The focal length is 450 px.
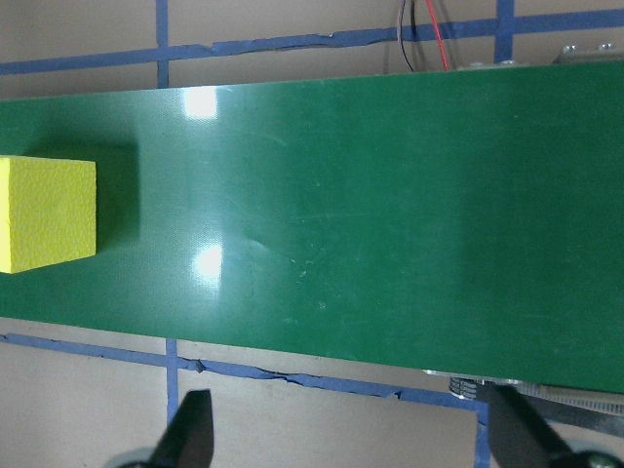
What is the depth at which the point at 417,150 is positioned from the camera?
0.733ft

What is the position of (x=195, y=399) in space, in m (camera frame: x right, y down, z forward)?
(-0.036, 0.050, 0.136)

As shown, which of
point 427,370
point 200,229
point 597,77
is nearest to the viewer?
point 597,77

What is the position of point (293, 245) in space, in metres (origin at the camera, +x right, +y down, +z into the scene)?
(-0.012, 0.006, 0.246)

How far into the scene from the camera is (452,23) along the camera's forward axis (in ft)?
0.909

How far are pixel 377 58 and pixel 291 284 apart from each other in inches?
6.19

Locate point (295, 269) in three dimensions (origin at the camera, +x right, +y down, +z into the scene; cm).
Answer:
(-1.1, 2.0, 24.7)

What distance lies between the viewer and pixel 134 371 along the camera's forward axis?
0.377 m

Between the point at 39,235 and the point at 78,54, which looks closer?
the point at 39,235

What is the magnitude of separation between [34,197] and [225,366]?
0.183 meters

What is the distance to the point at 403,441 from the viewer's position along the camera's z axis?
1.039 feet

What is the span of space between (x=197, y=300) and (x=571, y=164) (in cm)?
20.9

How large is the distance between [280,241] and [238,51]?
0.507ft

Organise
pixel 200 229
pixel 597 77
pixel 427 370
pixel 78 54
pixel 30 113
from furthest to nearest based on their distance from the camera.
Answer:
pixel 78 54, pixel 30 113, pixel 200 229, pixel 427 370, pixel 597 77

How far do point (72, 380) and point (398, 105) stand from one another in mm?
365

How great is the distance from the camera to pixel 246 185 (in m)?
0.250

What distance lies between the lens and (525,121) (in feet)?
0.686

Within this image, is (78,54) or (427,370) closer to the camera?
(427,370)

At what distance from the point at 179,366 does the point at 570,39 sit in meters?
0.353

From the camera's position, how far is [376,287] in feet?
0.771

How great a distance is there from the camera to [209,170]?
256 millimetres

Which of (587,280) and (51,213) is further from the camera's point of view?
(51,213)

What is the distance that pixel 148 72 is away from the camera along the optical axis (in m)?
0.340
